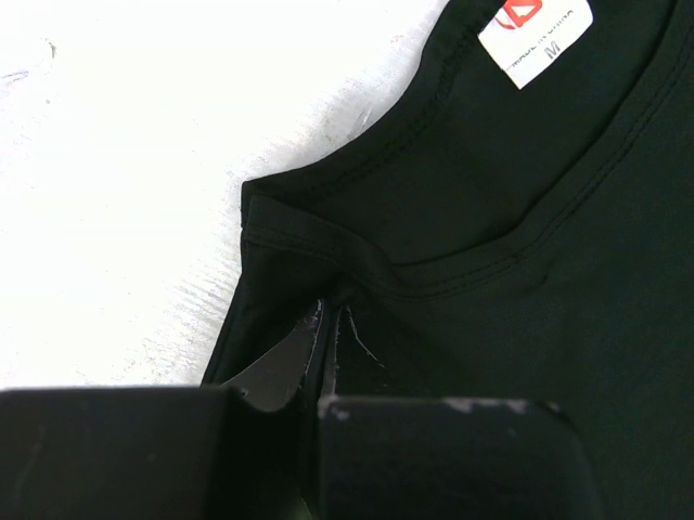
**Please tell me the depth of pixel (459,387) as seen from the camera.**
16.0 cm.

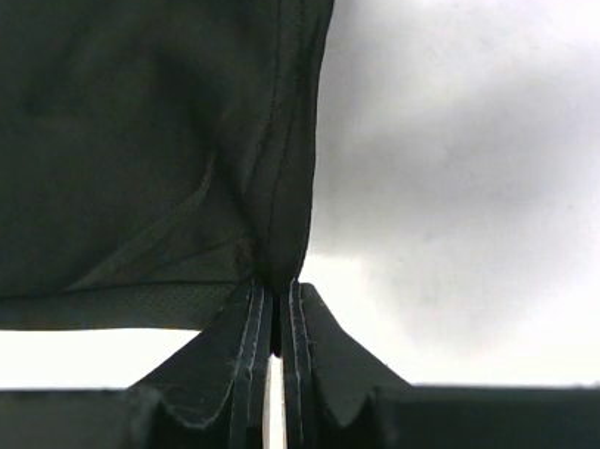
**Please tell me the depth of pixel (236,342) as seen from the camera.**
9.7 cm.

